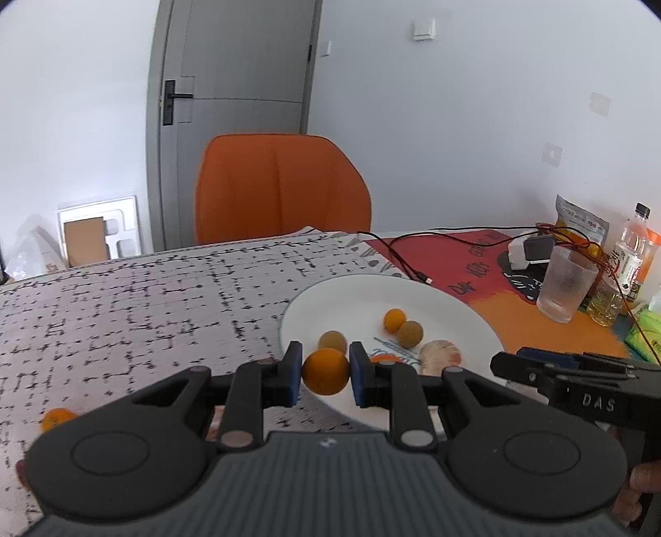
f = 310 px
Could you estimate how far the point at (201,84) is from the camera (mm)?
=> approx. 1190 mm
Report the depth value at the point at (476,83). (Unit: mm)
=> approx. 693 mm
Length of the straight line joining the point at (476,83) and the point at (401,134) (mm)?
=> approx. 362 mm
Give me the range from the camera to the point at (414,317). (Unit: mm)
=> approx. 318 mm
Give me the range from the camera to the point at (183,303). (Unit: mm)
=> approx. 308 mm
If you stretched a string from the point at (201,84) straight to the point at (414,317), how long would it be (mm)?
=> approx. 1487 mm
